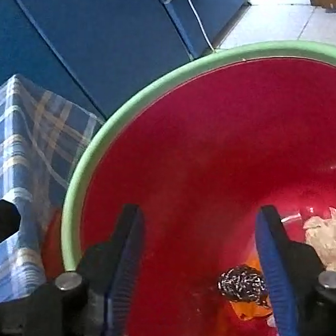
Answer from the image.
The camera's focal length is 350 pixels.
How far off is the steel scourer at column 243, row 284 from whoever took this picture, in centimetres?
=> 37.1 cm
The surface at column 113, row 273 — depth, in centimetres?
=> 9.1 cm
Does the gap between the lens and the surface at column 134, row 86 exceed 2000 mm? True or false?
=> false
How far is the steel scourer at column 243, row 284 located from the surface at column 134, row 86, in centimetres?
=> 79.7 cm
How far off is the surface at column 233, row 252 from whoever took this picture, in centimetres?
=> 42.6 cm
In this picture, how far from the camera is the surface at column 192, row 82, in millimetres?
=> 292 mm
